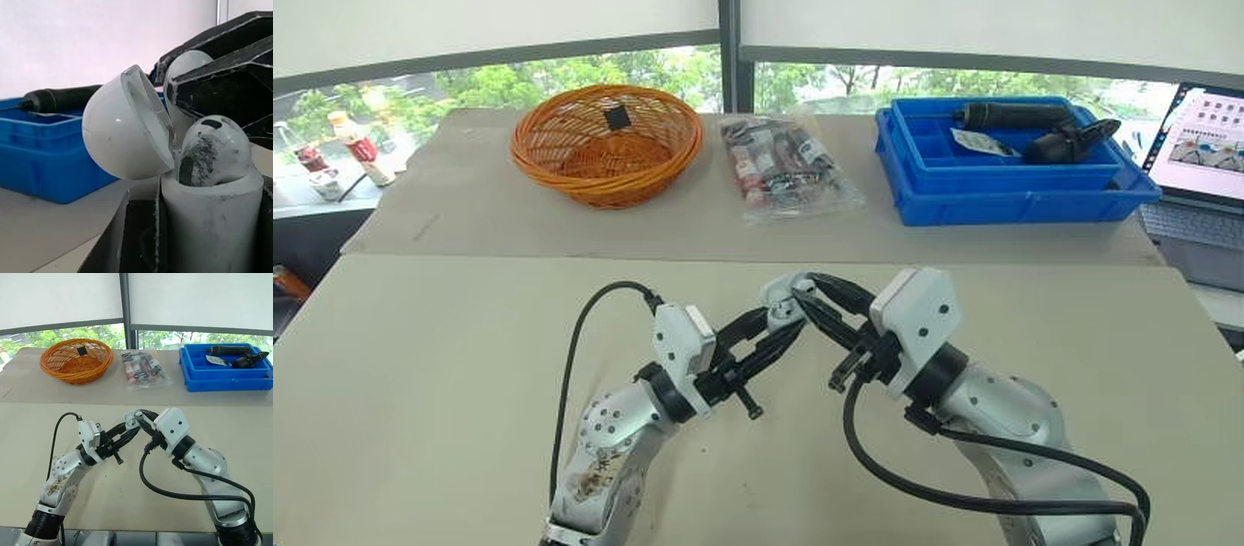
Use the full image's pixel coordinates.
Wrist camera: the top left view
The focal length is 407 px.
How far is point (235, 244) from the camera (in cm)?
7.5
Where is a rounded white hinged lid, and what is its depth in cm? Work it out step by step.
Pixel: (123, 128)
Edge pixels: (104, 86), (149, 177)
Span in pixels = √((149 − 104)² + (177 − 86)²) = 102 px
Physical span ≈ 1.9 cm
Distance from the camera = focal length × physical span / span in pixels = 407 × 1.9 / 102 = 7.6 cm
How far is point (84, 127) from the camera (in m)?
0.076
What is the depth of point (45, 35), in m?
0.873
